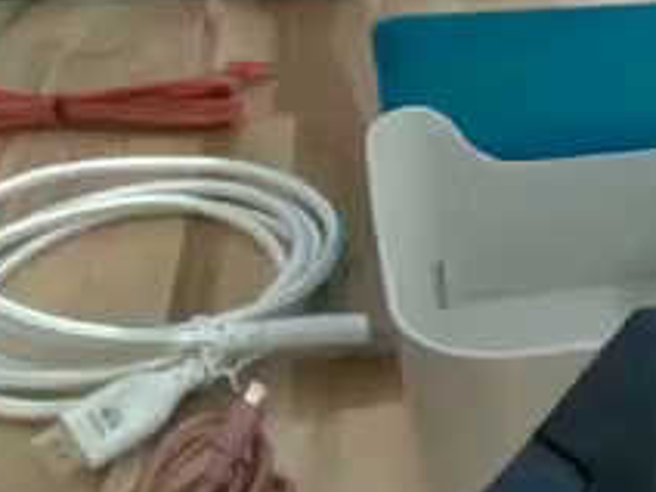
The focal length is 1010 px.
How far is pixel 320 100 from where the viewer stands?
542mm

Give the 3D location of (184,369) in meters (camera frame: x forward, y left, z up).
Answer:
(0.339, 0.042, -0.038)

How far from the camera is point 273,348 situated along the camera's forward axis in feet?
1.128

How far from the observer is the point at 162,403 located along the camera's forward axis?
0.333 metres

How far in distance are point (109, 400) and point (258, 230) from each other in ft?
0.367

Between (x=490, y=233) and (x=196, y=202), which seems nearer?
(x=490, y=233)

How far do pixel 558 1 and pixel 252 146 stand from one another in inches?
10.49

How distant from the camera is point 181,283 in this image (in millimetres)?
409

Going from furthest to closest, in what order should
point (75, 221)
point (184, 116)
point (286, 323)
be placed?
point (184, 116) → point (75, 221) → point (286, 323)

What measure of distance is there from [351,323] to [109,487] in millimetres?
84

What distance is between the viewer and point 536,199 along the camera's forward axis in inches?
13.77

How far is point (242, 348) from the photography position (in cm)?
34.3

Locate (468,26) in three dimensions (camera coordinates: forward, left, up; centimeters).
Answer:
(44.8, -6.3, 9.9)

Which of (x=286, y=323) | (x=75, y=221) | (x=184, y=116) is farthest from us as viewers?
(x=184, y=116)

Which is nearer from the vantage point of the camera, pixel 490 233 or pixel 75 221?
pixel 490 233

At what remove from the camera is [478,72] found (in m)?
0.456

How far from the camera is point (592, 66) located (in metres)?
0.460

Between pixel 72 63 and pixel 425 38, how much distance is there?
0.245m

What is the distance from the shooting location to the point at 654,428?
0.241 ft

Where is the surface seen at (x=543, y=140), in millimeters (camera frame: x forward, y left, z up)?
(476, -103, 51)

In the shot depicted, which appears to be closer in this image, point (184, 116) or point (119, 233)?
point (119, 233)

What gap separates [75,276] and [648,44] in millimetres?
267

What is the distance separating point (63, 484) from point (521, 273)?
0.524 ft
